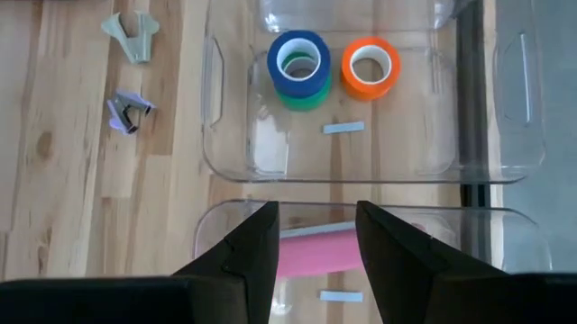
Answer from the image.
* **fingers to the green roll located at (306, 104) forward along the gripper's pointing direction:** 22.1 cm
* **Image-frame vertical shift to point the jaws at the pink stapler located at (310, 254):** down
* **tool tip to the pink stapler located at (310, 254) along axis:** 10.7 cm
